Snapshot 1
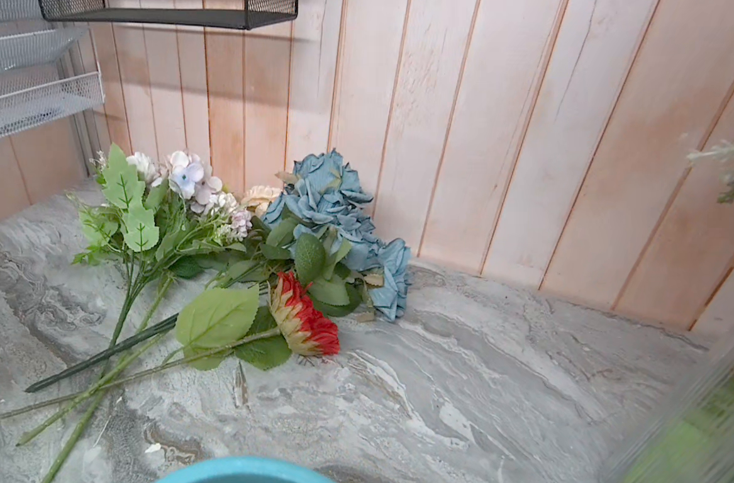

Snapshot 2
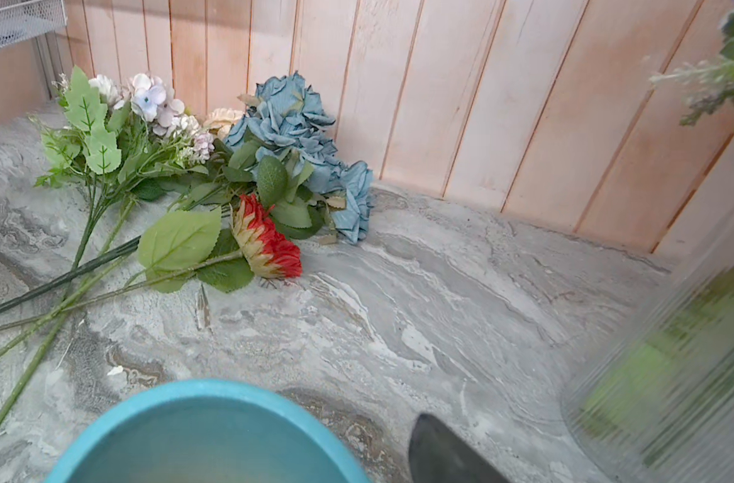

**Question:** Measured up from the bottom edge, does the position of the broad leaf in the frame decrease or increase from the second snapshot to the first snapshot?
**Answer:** decrease

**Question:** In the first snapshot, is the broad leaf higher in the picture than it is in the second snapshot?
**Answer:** no

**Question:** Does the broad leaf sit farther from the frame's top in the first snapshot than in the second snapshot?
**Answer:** yes

